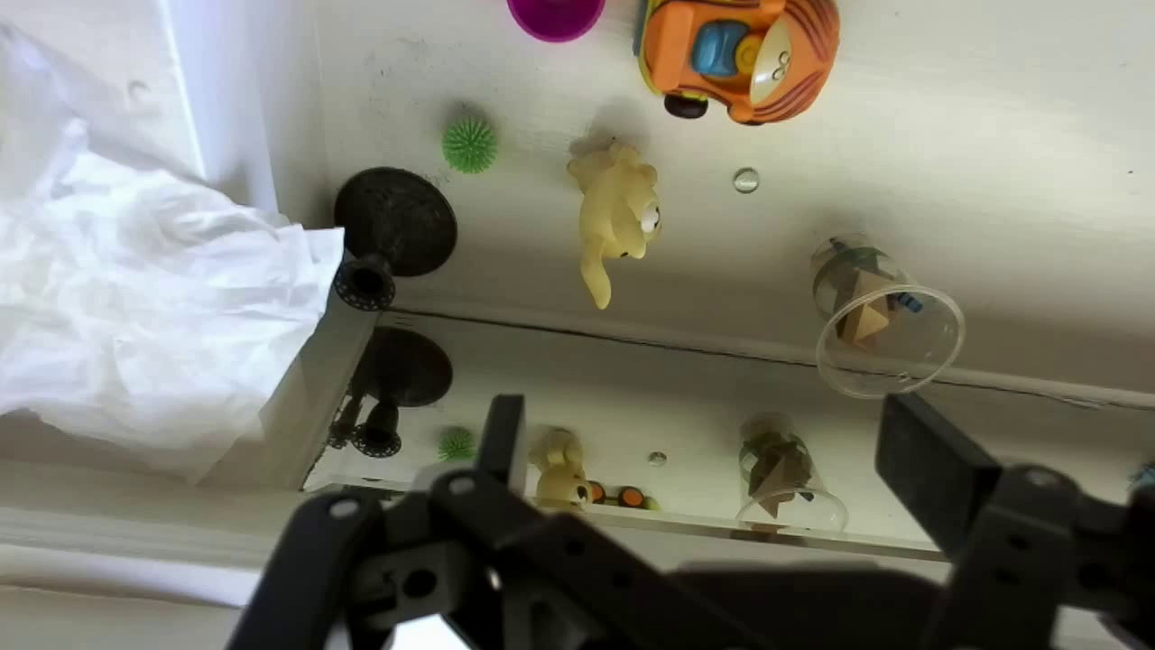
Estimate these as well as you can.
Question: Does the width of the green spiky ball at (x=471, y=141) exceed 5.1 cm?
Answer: No.

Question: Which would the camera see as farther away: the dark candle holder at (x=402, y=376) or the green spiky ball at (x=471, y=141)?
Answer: The dark candle holder.

